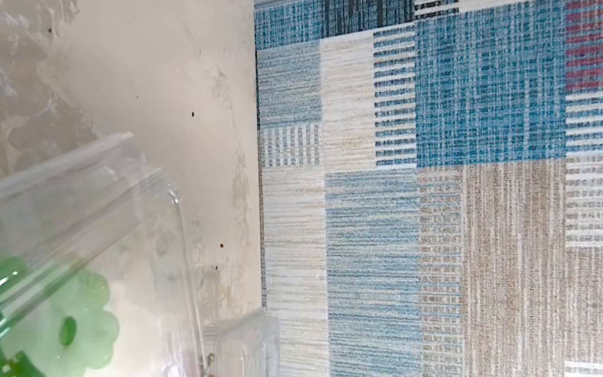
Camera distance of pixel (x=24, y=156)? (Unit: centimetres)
20.2cm.

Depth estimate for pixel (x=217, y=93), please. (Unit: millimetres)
519mm.

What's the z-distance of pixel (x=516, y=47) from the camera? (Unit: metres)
0.745m.

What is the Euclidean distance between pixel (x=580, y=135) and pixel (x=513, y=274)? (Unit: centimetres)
20.3cm.

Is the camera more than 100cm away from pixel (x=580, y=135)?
No.

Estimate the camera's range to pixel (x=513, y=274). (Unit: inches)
28.9in.

